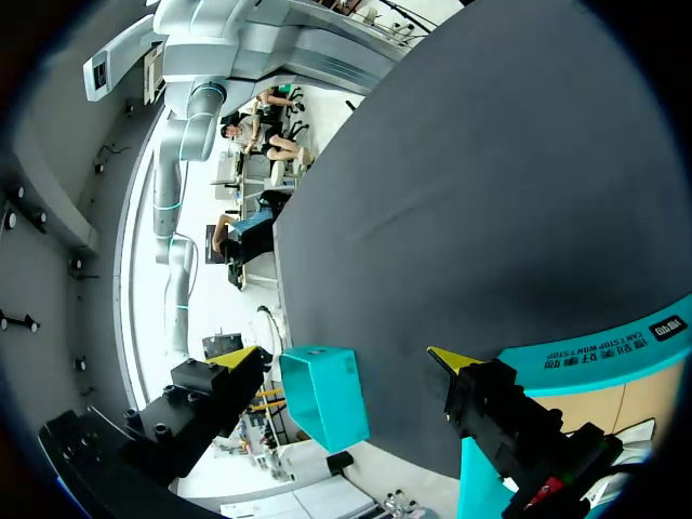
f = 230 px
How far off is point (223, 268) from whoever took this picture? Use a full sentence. In this image, the depth of point (223, 268) is roughly 2.98 m.
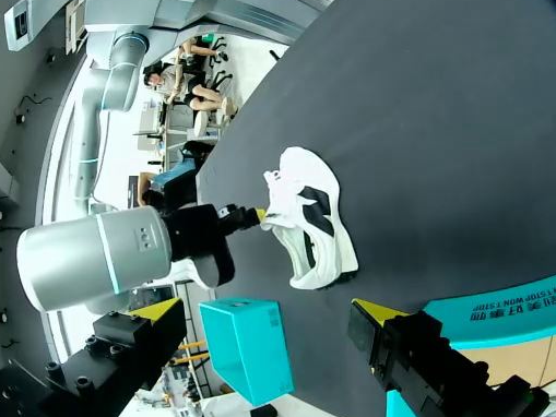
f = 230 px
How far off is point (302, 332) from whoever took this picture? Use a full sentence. In this image, the depth of point (302, 332) is roughly 0.52 m.
